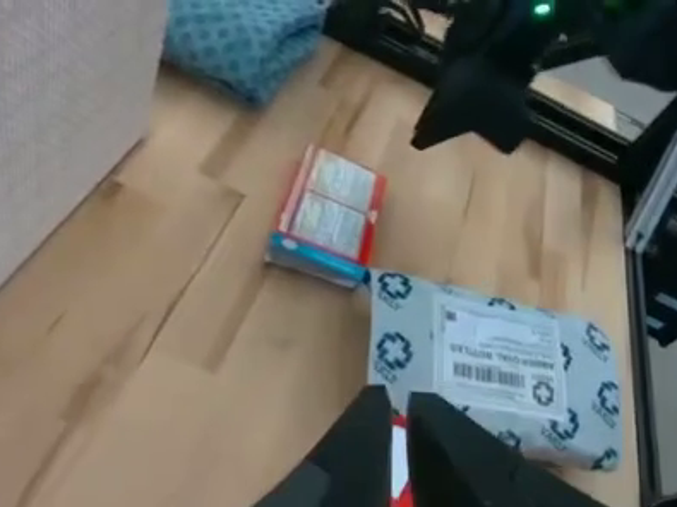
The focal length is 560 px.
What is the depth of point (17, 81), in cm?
24.9
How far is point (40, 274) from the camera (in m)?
0.354
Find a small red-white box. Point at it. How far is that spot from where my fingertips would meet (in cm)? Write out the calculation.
Where the fingertips would meet: pixel (400, 411), depth ~ 11.0 cm
Small red-white box: pixel (323, 233), depth ~ 42.8 cm
Ahead = object depth - fingertip depth = 42.8 - 11.0 = 31.8 cm
Right of the fingertips ~ -3.0 cm
Down from the fingertips ~ -8.1 cm
Straight-line distance = sqrt(ahead**2 + right**2 + down**2) = sqrt(31.8**2 + (-3.0)**2 + (-8.1)**2) = 33.0 cm
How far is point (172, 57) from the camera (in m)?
0.480
